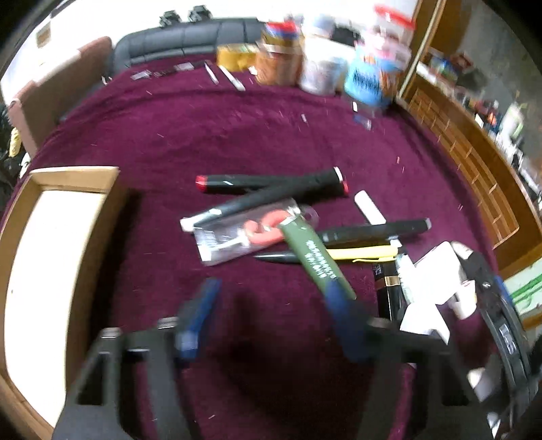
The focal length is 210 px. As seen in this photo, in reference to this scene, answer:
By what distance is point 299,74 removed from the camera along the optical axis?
0.313 metres

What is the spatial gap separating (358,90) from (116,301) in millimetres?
452

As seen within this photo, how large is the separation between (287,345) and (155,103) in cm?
38.7

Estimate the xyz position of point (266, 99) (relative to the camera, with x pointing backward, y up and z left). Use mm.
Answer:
(-293, 212, 9)

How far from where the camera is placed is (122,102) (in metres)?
0.269

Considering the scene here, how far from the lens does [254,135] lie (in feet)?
0.781

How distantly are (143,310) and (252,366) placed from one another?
0.091 meters

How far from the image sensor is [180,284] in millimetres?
144

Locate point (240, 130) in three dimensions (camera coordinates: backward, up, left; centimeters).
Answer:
(-24.1, 12.6, 3.9)

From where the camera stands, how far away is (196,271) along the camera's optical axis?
5.93 inches

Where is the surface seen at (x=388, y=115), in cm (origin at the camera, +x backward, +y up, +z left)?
(-32.5, 22.9, -23.6)

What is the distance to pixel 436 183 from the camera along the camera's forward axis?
0.252 meters

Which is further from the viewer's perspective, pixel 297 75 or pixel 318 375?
pixel 297 75

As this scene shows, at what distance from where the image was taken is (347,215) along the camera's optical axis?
0.195m

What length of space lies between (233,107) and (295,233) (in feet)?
0.773

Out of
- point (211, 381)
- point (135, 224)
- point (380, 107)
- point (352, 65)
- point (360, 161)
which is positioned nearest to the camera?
point (211, 381)

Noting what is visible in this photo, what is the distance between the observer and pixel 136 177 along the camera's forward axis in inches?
7.38

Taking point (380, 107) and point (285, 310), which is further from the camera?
point (380, 107)

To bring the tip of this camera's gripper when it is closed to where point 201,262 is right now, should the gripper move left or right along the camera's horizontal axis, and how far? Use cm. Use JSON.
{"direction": "left", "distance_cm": 5.5}

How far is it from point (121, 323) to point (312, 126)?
1.038 ft

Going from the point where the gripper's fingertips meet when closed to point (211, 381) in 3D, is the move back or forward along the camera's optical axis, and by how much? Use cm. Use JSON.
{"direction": "back", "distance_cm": 1.9}

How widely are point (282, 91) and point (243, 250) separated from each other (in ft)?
1.008

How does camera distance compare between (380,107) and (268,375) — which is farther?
(380,107)

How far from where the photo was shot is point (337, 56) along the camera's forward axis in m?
0.260

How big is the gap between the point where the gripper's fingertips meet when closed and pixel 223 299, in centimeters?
4.1

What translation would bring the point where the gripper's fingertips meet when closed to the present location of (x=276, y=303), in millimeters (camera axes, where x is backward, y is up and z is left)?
(-16, -20, -4)

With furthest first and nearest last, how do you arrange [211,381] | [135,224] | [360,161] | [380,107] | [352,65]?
[380,107] → [352,65] → [360,161] → [135,224] → [211,381]
